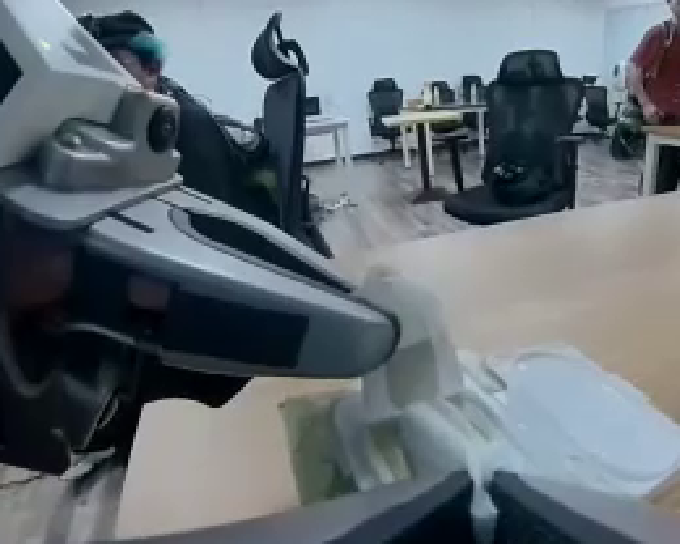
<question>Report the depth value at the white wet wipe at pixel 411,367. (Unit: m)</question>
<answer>Somewhere near 0.151 m.</answer>
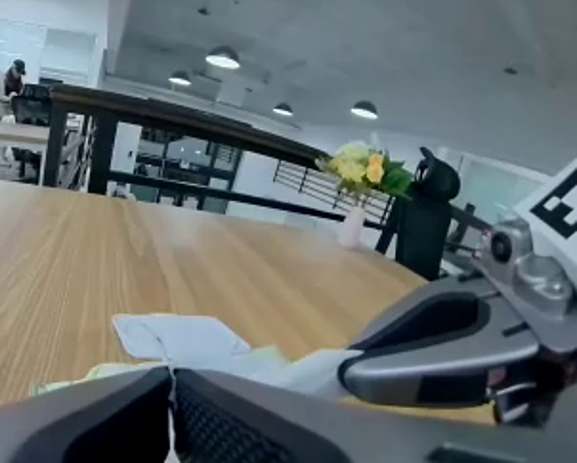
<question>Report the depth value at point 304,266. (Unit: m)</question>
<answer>Somewhere near 0.614 m.</answer>
